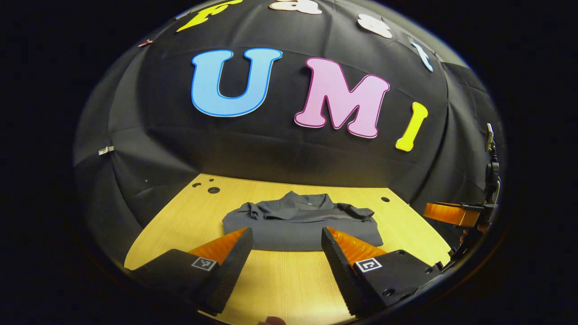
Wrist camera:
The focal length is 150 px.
- the dark grey collared garment at x=300, y=223 distance from lens: 0.40 m.
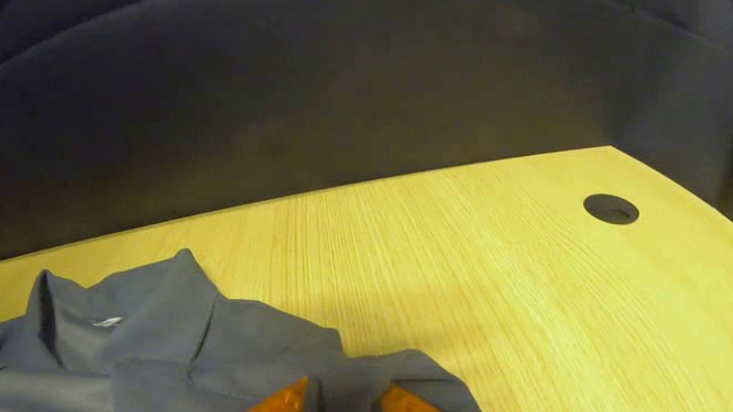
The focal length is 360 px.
- pixel x=503, y=202 distance from lens: 0.31 m.
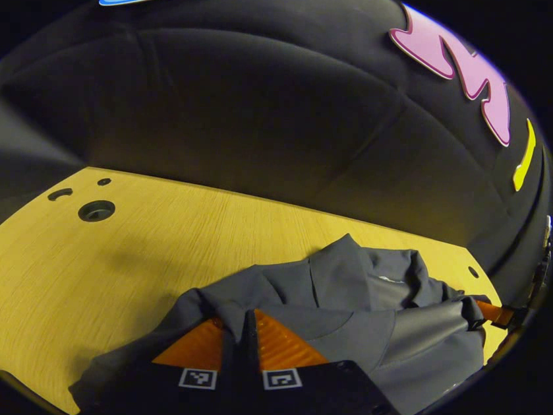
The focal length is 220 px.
- the counter at x=84, y=277 distance from lens: 0.12 m.
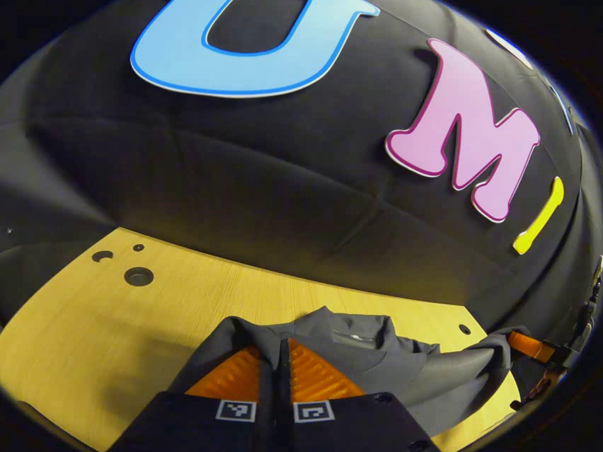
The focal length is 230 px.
- pixel x=175, y=158 distance from lens: 0.29 m.
